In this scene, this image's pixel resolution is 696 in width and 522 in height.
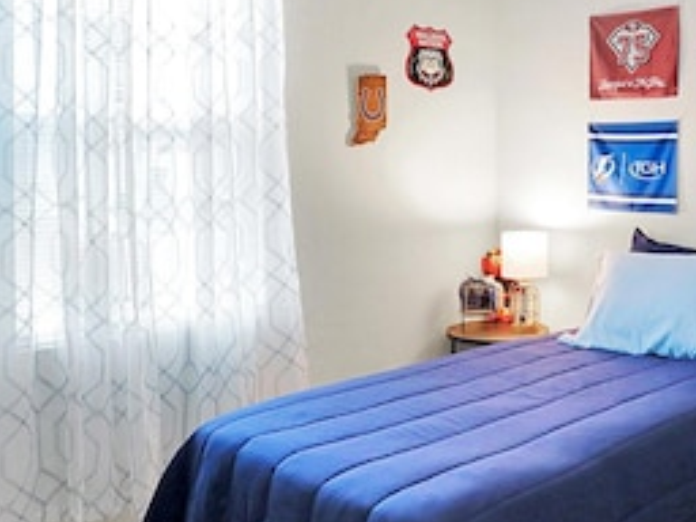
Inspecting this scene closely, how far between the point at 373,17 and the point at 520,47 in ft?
2.68

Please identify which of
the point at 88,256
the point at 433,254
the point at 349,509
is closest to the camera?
the point at 349,509

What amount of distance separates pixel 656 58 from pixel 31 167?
8.02ft

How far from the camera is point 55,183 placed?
10.1ft

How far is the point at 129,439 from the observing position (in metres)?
3.31

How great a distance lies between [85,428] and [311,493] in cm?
119

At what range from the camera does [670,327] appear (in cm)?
325

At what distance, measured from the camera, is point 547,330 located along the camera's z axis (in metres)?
4.17

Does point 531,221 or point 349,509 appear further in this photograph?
point 531,221

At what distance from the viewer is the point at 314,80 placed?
12.2ft

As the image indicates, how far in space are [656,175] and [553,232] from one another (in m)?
0.64

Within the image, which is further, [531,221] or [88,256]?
[531,221]

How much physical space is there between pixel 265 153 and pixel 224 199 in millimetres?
239

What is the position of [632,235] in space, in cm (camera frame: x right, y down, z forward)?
(126, -11, 386)

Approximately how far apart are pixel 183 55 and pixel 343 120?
783 mm

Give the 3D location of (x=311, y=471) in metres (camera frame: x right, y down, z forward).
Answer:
(-0.07, 0.51, 2.34)

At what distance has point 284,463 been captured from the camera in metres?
2.42

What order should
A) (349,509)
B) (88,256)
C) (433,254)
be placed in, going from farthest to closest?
(433,254)
(88,256)
(349,509)

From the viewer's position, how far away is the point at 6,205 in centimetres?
302

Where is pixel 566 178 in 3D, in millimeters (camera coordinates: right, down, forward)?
(1030, -388, 4109)

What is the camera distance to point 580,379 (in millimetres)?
3022

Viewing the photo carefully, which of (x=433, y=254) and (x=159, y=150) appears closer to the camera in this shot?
(x=159, y=150)

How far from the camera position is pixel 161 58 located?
3.26m
